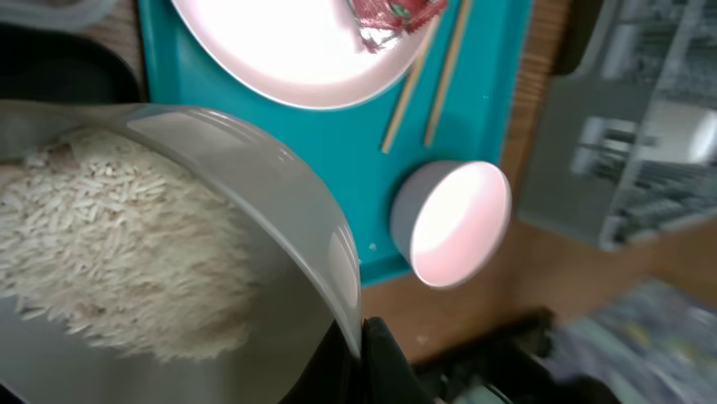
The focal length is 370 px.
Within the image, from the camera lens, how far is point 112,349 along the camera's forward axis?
12.3cm

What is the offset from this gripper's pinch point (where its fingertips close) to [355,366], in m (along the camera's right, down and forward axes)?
(0.000, -0.003, -0.026)

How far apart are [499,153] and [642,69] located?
14.3 centimetres

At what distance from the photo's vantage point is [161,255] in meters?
0.118

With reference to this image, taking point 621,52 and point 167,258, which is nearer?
point 167,258

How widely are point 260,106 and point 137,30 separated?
3.00 inches

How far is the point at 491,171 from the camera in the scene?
317 mm

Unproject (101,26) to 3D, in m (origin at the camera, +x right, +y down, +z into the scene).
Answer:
(-0.128, -0.088, 0.179)

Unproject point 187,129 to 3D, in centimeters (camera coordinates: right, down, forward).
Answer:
(-3.8, -1.6, 8.0)

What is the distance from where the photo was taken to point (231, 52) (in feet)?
0.688

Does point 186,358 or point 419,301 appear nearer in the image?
point 186,358

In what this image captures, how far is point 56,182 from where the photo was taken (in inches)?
3.68

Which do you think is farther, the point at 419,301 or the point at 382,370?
the point at 419,301

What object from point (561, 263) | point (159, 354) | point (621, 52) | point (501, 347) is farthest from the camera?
point (561, 263)

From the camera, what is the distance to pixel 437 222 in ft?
1.143

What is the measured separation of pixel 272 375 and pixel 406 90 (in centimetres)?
22.9

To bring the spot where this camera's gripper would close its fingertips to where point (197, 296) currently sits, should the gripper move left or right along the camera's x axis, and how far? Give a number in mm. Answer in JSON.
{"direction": "left", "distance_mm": 56}

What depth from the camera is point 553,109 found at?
0.392m

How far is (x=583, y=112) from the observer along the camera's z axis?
0.370 meters

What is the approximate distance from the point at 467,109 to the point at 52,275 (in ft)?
1.053

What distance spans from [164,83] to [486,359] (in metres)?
0.476

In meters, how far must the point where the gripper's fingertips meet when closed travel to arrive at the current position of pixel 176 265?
0.066

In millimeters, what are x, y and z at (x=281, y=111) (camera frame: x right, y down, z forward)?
(-53, -62, 246)

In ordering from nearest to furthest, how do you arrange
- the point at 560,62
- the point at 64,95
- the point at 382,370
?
1. the point at 382,370
2. the point at 64,95
3. the point at 560,62

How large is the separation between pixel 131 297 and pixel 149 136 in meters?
0.077

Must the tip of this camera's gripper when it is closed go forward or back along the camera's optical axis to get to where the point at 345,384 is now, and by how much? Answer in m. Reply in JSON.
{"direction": "back", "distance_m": 0.035}

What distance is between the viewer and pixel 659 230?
445 millimetres
